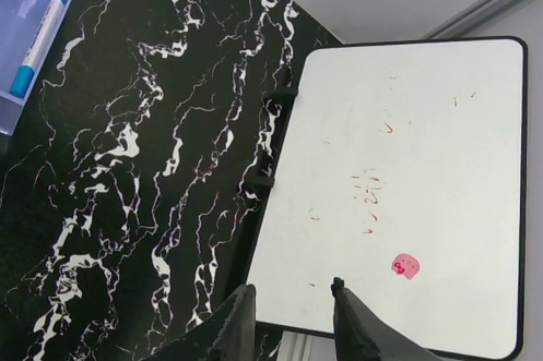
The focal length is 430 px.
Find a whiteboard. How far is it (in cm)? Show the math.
Position in the image: (396, 200)
Edges: (270, 195), (522, 199)
Span in the image = sqrt((522 - 270)^2 + (199 - 195)^2) = 252 px
Physical span ≈ 28.9 cm
Distance from the camera = focal length * physical span / span in the image = 430 * 28.9 / 252 = 49.3 cm
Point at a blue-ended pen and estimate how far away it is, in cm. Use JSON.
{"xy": [46, 23], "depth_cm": 43.2}
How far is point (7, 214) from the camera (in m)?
0.392
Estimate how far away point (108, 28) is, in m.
0.482
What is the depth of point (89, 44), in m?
0.465
